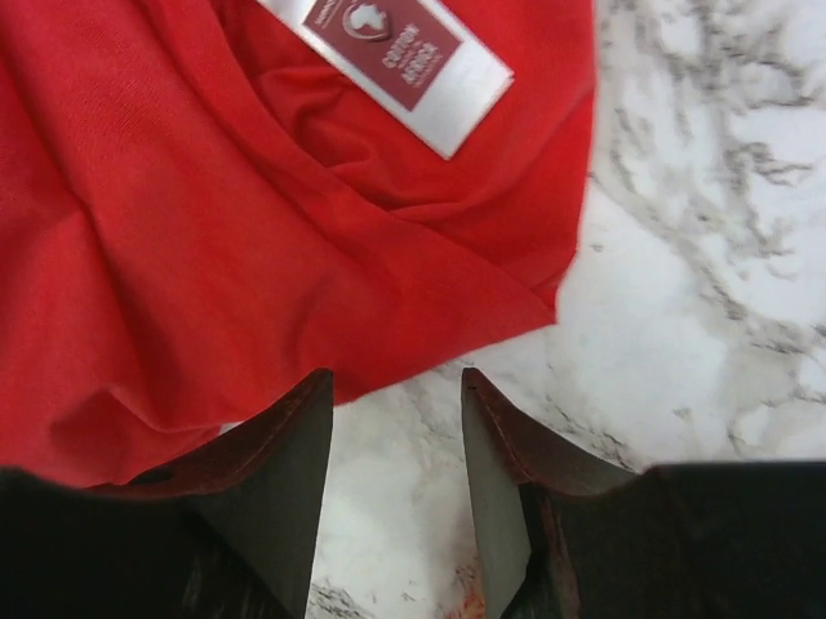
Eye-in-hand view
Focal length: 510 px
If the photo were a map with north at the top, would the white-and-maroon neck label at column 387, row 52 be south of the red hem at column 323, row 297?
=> no
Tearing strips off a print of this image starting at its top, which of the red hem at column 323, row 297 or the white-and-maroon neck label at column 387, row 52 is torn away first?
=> the white-and-maroon neck label
